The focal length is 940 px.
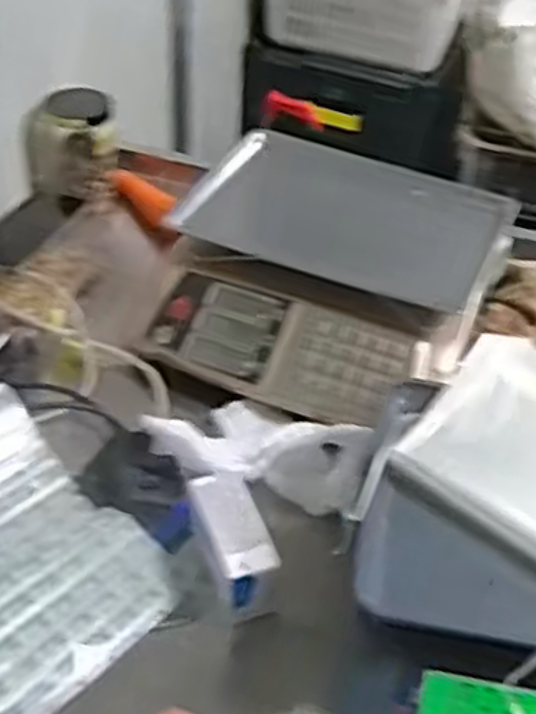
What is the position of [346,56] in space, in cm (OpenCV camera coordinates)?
(15.2, -58.3, 179.4)

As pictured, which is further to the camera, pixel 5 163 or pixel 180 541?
pixel 5 163

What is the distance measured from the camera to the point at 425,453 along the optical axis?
75.1 cm

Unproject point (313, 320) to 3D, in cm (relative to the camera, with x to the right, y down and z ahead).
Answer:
(4.7, -3.7, 96.7)

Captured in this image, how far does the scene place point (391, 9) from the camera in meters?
1.737

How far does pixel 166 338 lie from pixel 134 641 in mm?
332

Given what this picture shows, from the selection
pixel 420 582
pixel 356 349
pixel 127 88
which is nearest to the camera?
pixel 420 582

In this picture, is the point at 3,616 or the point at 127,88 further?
the point at 127,88

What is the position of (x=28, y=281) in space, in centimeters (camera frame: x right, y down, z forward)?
(-25.8, -8.2, 103.2)

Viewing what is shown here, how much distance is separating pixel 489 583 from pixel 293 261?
47.0 centimetres

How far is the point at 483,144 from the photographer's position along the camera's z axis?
1.814 m

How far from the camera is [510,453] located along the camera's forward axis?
2.443 feet

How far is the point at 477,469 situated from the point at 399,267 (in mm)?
321

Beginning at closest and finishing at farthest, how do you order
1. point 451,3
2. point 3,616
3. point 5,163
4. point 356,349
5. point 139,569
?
point 3,616
point 139,569
point 356,349
point 5,163
point 451,3

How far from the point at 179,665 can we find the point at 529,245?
675 millimetres

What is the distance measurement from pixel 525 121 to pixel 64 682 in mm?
1329

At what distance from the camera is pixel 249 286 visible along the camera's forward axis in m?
0.999

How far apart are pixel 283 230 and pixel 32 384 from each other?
308 mm

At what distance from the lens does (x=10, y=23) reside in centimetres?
106.9

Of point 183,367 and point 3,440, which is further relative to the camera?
point 183,367

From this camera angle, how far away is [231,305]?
3.253 feet

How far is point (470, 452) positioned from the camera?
74.4cm

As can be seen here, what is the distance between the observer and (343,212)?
1039 millimetres
